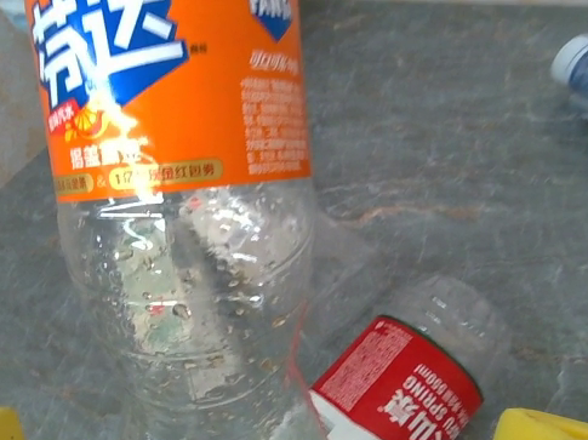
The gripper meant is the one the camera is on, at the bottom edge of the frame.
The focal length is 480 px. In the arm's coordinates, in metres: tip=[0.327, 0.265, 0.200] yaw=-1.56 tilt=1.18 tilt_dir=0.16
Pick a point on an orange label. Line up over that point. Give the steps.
Orange label: pixel (170, 69)
Where the gripper would land: below the image
Offset right in the image ≈ -0.001 m
Offset up in the image ≈ 0.059 m
Image right, in the arm's axes = (cos(yaw), sin(yaw)) = (cos(-1.56), sin(-1.56)) = (0.011, -1.000)
Image up, in the arm's axes = (-sin(yaw), cos(yaw)) = (1.000, 0.011)
Move = offset right × image right + offset up × image up = -0.001 × (0.011, -1.000) + 0.059 × (1.000, 0.011) = (0.059, 0.002) m
New position = tip + move = (0.327, 0.265) + (0.059, 0.002) = (0.386, 0.267) m
Distance to move = √(0.059² + 0.002²) = 0.059 m
Already lined up (within 0.02 m)? 0.059 ≥ 0.02, so no
